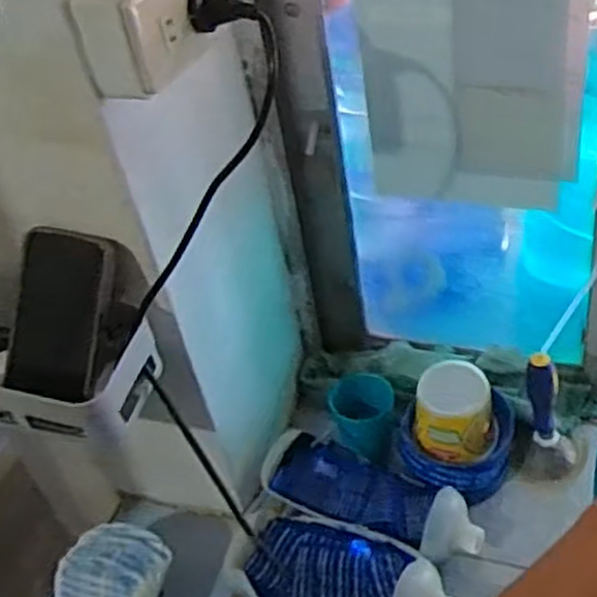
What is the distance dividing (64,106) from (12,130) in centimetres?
6.1

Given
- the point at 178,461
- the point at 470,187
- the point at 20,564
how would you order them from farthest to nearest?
the point at 20,564 → the point at 178,461 → the point at 470,187

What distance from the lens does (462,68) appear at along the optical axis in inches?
28.30

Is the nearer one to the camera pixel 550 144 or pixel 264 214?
pixel 550 144

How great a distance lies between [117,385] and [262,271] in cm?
23.5

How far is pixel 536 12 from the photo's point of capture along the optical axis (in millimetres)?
659

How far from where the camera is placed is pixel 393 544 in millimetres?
799

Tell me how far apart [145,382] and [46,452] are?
36.7 centimetres

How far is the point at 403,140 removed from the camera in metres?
0.792

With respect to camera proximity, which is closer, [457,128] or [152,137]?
[152,137]

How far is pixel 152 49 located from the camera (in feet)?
1.796

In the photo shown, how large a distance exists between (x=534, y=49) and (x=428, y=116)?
5.06 inches

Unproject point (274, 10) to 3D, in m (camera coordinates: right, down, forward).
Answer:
(-0.023, -0.278, 0.733)

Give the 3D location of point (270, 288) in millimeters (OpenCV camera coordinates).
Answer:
(-30, -12, 864)

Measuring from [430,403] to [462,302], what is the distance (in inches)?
6.05

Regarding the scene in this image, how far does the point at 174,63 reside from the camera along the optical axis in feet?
1.871

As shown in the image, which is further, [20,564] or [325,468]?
[20,564]

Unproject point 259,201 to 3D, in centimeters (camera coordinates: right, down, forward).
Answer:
(-3.8, -10.0, 79.5)

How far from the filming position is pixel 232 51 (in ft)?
2.378

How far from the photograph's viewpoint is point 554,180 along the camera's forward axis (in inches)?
29.67

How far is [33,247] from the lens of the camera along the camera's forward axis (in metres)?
0.669

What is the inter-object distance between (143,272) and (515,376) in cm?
46.0

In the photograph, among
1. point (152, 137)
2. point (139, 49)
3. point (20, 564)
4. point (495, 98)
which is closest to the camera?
point (139, 49)
